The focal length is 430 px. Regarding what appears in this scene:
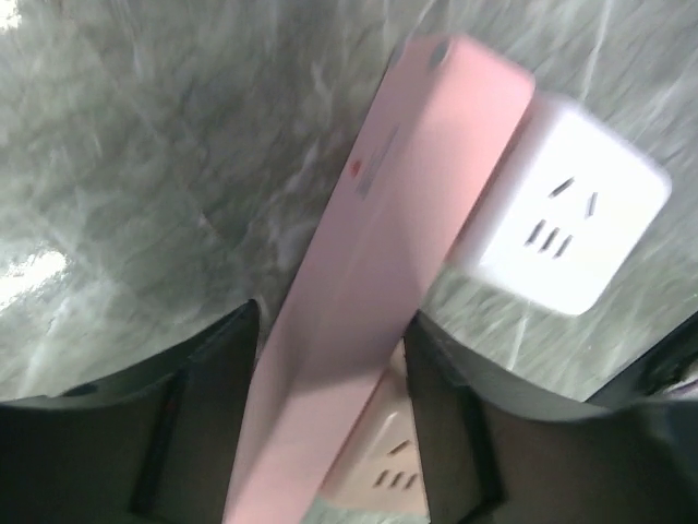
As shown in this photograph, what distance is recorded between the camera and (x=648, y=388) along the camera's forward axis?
0.391m

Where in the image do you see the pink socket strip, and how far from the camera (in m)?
(382, 218), 0.115 m

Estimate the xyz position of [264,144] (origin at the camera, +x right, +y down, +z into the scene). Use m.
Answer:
(-0.026, -0.038, 0.135)

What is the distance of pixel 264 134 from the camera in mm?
133

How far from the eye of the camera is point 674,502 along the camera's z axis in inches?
1.23

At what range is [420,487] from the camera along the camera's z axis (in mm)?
158

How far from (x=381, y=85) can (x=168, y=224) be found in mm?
83

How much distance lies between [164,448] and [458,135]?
0.097m

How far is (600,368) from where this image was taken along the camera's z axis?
0.341 meters

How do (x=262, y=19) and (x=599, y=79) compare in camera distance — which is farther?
(x=599, y=79)

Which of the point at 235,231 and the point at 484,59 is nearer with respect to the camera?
the point at 484,59

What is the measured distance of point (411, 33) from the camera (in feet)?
0.457

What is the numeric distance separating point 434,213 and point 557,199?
0.120 feet

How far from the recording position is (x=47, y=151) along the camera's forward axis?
110 mm

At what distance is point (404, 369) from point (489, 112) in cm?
8.2

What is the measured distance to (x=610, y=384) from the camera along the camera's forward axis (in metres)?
0.367

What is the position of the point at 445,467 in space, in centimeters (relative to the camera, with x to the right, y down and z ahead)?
(2.0, 4.2, 8.7)

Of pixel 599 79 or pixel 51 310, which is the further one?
pixel 599 79
